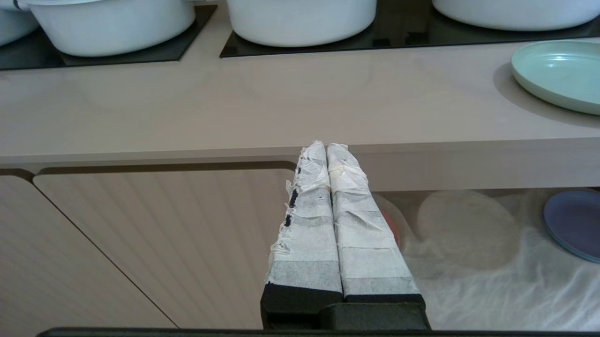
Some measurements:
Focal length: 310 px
- the counter at (262,112) z-depth: 43.8 centimetres.
- the spot at (511,179) distance from viewpoint: 42.0 centimetres.
- relative depth the spot at (51,27) wrt the spot at (347,87): 10.7 centimetres.
- distance between the counter at (262,112) and the spot at (472,113): 28.4 centimetres.
- the spot at (472,113) depth estimate: 40.2 centimetres.
- depth to the spot at (168,139): 40.7 centimetres.
